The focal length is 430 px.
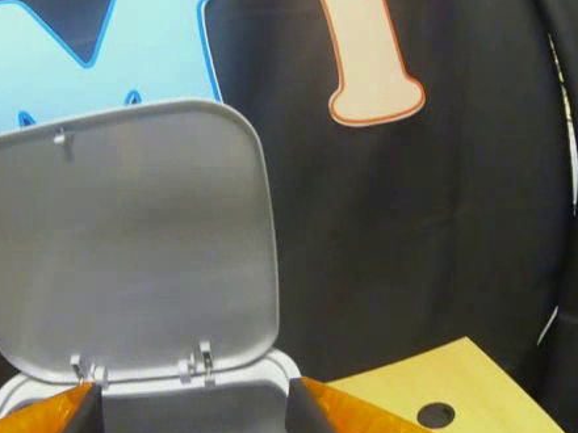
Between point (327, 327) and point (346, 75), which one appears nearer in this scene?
point (346, 75)

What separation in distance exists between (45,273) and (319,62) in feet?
1.47

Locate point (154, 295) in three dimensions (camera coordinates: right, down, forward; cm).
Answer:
(-7.8, 5.4, 23.6)

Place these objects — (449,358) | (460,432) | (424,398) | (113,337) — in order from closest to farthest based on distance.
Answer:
1. (113,337)
2. (460,432)
3. (424,398)
4. (449,358)

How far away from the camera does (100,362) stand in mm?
248

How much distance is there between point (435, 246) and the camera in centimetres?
65.5

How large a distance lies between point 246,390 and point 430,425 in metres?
0.36

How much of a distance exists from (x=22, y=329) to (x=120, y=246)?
0.335 ft

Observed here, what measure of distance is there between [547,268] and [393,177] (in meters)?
0.43

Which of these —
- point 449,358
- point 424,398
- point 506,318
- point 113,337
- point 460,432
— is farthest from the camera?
point 506,318

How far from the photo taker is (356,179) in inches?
22.82

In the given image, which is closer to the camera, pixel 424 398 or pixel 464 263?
pixel 424 398

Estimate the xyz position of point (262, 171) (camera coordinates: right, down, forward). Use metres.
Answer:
(-0.014, -0.027, 0.222)

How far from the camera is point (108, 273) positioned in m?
0.22

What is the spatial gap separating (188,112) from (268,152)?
0.34m

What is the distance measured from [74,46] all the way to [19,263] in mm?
330

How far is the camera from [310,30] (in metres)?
0.50

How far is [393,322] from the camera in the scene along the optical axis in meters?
0.67

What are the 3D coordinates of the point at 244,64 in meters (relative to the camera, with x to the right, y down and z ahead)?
(-0.047, -0.210, 0.483)

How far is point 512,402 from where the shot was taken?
1.612ft

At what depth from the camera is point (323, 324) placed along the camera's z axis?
0.62m

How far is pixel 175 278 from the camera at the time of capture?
0.23 metres

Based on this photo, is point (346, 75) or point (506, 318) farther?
point (506, 318)
